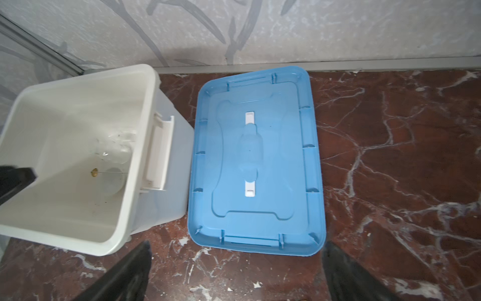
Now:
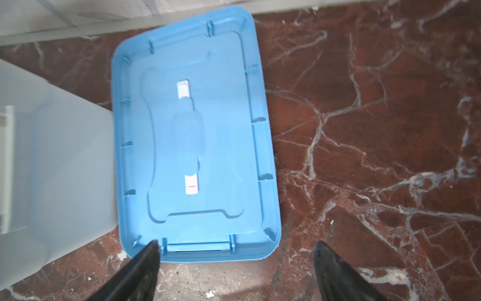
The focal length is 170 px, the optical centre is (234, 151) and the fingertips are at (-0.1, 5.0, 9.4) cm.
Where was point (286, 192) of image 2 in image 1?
[329, 204]
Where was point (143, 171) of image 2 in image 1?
[211, 174]
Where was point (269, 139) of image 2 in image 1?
[317, 161]
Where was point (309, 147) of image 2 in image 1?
[349, 171]
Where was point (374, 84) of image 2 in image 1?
[404, 129]
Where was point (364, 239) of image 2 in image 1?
[399, 253]
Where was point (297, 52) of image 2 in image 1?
[340, 100]
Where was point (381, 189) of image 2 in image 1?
[412, 211]
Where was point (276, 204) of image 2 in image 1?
[321, 214]
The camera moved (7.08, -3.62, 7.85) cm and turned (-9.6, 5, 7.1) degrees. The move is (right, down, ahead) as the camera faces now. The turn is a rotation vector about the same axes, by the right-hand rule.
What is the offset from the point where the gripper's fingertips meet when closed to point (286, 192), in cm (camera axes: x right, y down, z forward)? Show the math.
In image 1: (329, 204)
Lens distortion: small
Without the rotation = (329, 204) rotated by (9.6, -5, -7.1) degrees = (312, 162)
Parallax in y = 162 - 192 = -30 px
Pixels from centre = 162 - 151 = 11 px
Depth = (focal length * move down - pixels from centre * move ahead) / parallax = (170 * (-3.62) - 11 * 7.85) / (-30) = (-615.4 - 86.35) / (-30) = -701.75 / (-30) = 23.4 cm
Right of the camera ≈ 7.2 cm
Down from the camera ≈ 5.2 cm
Offset = (right, down, depth) - fingertips = (7.2, 5.2, 23.4) - (-0.1, 5.0, 9.4) = (7.3, 0.2, 14.0) cm
Between the fingers? no
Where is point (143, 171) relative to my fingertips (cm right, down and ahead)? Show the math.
In image 1: (211, 174)
Lens distortion: small
Without the rotation = (211, 174) rotated by (9.6, -5, -7.1) degrees = (197, 149)
Parallax in x = 197 - 143 = 54 px
Pixels from centre = 197 - 234 = -37 px
Depth = (focal length * move right - pixels from centre * move ahead) / parallax = (170 * 7.08 - (-37) * 7.85) / 54 = (1203.6 - (-290.45)) / 54 = 1494.05 / 54 = 27.7 cm
Right of the camera ≈ -14.8 cm
Down from the camera ≈ 3.0 cm
Offset = (right, down, depth) - fingertips = (-14.8, 3.0, 27.7) - (-0.1, 5.0, 9.4) = (-14.7, -2.0, 18.3) cm
Between the fingers? no
